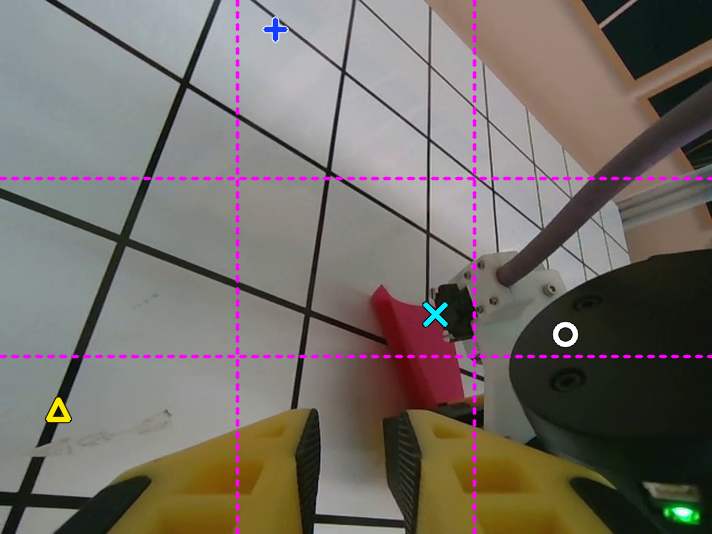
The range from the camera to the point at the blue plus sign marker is 12 inches.
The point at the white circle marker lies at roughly 4 inches from the camera.
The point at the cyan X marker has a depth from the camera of 12 inches.
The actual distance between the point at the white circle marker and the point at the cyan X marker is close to 8 inches.
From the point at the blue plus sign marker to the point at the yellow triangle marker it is 10 inches.
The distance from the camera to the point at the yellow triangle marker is 6 inches.
